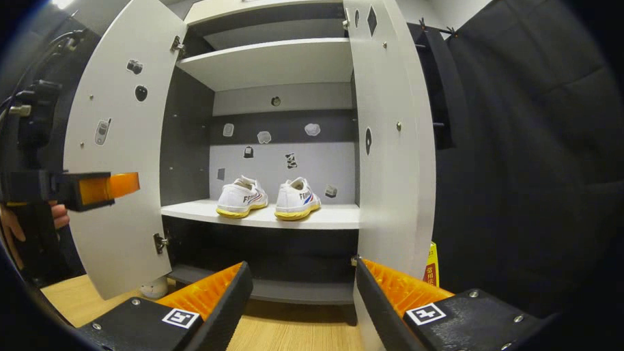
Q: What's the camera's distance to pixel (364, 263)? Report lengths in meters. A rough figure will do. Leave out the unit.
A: 0.15
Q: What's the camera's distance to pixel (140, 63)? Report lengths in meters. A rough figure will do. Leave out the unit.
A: 0.31
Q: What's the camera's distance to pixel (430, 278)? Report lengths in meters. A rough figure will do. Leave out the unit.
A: 0.39
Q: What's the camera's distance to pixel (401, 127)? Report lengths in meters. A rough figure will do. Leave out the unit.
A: 0.18
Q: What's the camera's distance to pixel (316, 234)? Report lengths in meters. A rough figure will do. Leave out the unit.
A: 0.67
